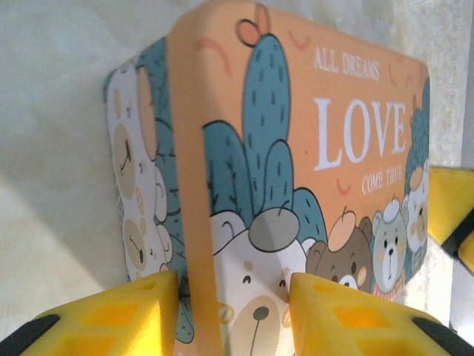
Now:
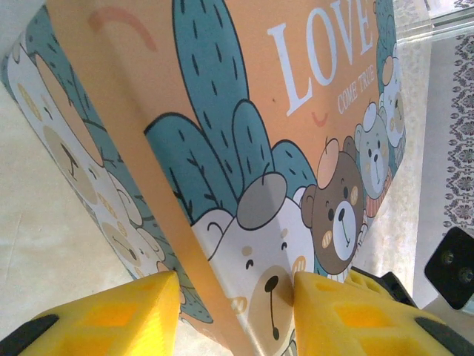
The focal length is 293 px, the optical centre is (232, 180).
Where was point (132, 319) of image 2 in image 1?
on the gripper
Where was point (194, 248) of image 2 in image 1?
moved
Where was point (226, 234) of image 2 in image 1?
moved
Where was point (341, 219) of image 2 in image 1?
hidden
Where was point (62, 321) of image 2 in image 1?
on the gripper
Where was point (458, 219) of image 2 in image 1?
out of view
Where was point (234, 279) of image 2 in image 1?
moved
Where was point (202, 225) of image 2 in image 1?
moved
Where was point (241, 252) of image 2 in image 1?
moved
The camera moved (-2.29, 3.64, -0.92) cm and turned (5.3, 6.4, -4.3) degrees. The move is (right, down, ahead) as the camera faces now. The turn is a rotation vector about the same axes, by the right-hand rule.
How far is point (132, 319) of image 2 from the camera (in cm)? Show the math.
Match in image 1: it moves with the camera, so can't triangulate
Estimated depth ≈ 6.3 cm
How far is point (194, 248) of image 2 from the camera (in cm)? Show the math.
Match in image 1: it moved, so can't triangulate
Estimated depth ≈ 6.8 cm
